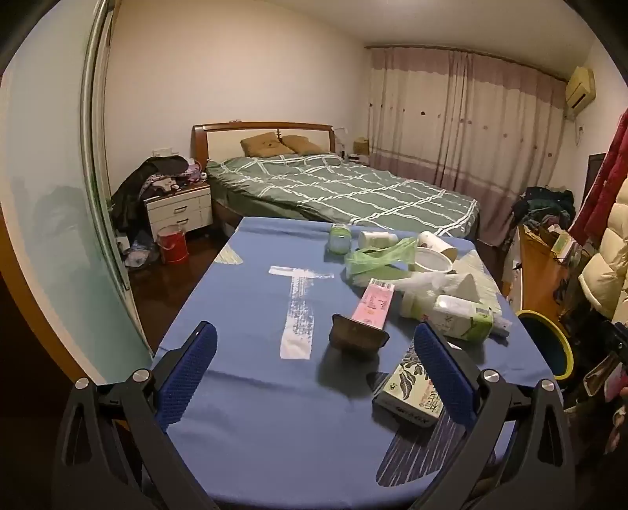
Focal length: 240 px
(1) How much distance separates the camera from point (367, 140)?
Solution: 3.32 metres
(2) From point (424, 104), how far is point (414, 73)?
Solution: 0.50 metres
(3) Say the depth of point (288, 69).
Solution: 2.16 metres
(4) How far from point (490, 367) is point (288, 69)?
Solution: 3.08 metres
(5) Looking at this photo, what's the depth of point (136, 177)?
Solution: 1.49 metres
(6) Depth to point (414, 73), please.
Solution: 2.36 metres
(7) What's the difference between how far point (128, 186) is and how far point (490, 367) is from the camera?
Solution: 1.23 metres
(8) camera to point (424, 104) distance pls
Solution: 2.49 metres
